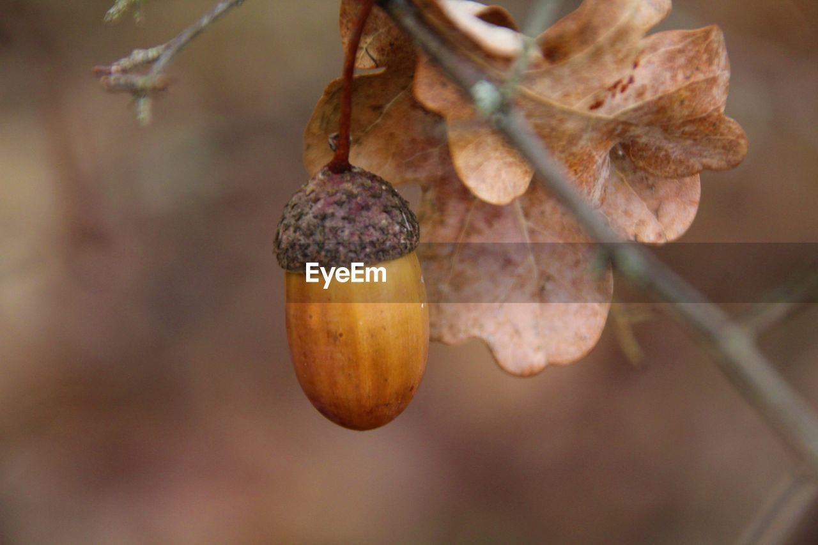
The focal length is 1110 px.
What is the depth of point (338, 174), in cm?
13.0
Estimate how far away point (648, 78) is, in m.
0.127
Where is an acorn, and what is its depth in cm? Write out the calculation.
Position in the image: (353, 296)
Opposite edges: (341, 174), (368, 429)
Span in pixels = √((368 − 341)² + (429 − 174)²) = 256 px
Actual span ≈ 3.0 cm
Depth = focal length × actual span ÷ span in pixels = 1110 × 3.0 ÷ 256 = 13.0 cm
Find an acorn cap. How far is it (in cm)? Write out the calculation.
Position in the image: (345, 222)
Opposite edges: (277, 232), (414, 213)
Span in pixels = √((414 − 277)² + (232 − 213)²) = 138 px
Actual span ≈ 1.6 cm
Depth = focal length × actual span ÷ span in pixels = 1110 × 1.6 ÷ 138 = 12.9 cm
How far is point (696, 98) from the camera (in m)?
0.128
